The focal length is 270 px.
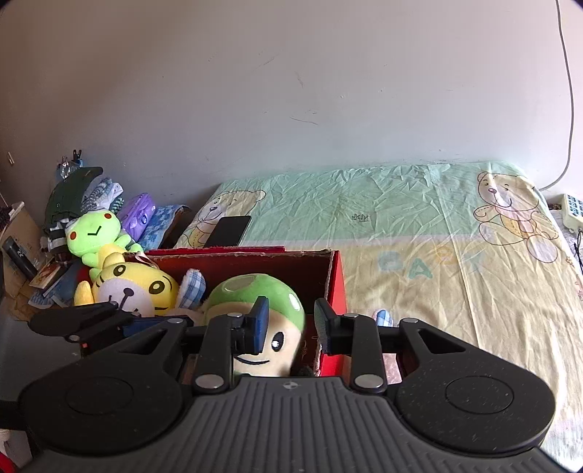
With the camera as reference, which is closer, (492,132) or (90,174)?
(492,132)

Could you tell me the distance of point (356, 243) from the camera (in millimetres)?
427

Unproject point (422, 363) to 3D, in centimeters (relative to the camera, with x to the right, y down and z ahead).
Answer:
(3.4, 3.3, 6.0)

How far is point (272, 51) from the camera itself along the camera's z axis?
467 millimetres

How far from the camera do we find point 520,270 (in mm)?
291

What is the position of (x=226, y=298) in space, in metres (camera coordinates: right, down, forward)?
(-0.040, 0.038, 0.160)

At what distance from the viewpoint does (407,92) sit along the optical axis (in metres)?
0.464

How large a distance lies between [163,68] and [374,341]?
2.356 feet

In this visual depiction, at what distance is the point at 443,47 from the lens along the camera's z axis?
0.372 m

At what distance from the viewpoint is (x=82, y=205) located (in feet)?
1.905

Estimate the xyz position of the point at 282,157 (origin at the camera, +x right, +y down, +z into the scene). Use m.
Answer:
(-0.023, -0.190, 0.638)

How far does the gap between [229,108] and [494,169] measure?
24.54 inches

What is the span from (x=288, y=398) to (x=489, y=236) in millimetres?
442

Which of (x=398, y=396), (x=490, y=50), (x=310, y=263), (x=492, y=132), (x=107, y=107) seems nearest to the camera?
(x=398, y=396)

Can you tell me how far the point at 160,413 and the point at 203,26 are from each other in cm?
65.7

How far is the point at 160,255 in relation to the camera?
30.8 cm

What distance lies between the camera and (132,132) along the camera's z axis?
2.189 feet

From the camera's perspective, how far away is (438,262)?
354 millimetres

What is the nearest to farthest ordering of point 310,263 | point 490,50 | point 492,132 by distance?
point 310,263
point 490,50
point 492,132

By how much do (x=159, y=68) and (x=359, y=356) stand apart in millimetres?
729

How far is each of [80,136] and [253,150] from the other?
2.247 feet

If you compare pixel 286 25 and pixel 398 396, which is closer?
pixel 398 396

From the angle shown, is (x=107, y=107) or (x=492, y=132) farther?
(x=107, y=107)
